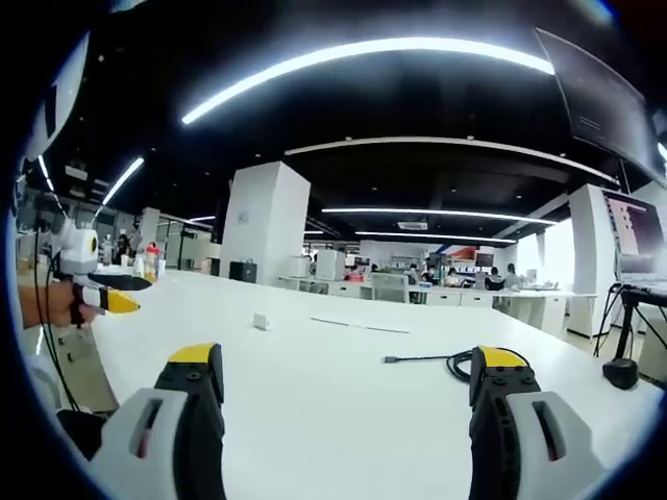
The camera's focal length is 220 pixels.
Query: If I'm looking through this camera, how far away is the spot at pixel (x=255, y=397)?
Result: About 20 centimetres.
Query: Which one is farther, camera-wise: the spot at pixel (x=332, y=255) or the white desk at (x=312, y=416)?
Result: the spot at pixel (x=332, y=255)
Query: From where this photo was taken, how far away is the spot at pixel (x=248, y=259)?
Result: 318 centimetres.
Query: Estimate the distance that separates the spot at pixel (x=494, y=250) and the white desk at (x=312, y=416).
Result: Best guess: 676 centimetres.
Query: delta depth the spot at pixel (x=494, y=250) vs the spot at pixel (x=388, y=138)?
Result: Around 272 centimetres deeper.
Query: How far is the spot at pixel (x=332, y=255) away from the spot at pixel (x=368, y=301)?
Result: The distance is about 175 centimetres.
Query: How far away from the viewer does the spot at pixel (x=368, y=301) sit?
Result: I'd say 111 centimetres.
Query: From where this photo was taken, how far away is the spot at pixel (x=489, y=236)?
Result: 532 centimetres from the camera.
